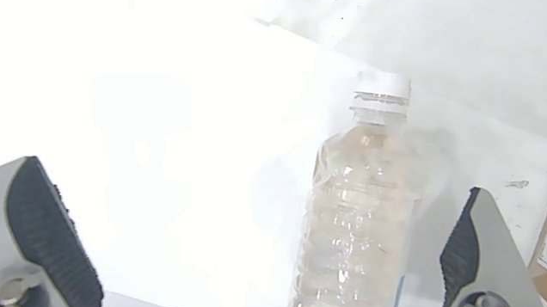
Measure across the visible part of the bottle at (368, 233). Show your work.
Real span ≈ 5.6 cm
Opposite edges: (306, 221), (407, 241)
Span in the image = sqrt((407 - 306)^2 + (241 - 221)^2) = 103 px
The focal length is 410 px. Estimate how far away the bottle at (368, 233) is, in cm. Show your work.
Distance = focal length * real span / span in the image = 410 * 5.6 / 103 = 22.3 cm
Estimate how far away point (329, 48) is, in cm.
25.9
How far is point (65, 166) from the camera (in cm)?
30.6
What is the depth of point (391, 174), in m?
0.216
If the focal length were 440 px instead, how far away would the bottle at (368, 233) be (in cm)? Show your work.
Distance = focal length * real span / span in the image = 440 * 5.6 / 103 = 23.9 cm
